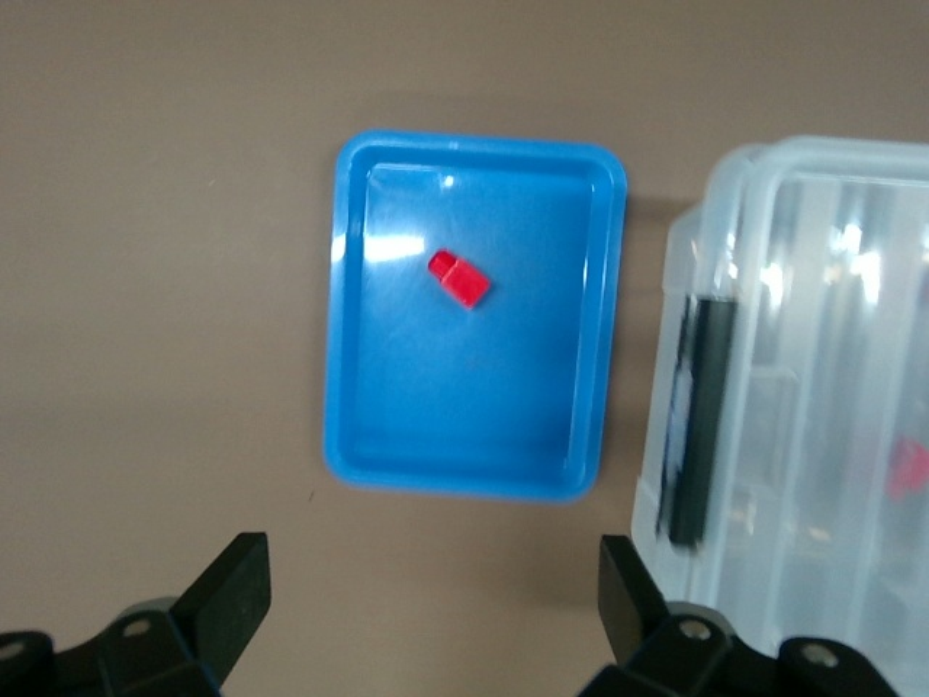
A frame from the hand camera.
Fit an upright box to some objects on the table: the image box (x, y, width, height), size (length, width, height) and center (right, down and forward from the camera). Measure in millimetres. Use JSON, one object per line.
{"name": "blue plastic tray", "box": [324, 132, 303, 369], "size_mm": [330, 265, 32], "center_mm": [6, -24, 537]}

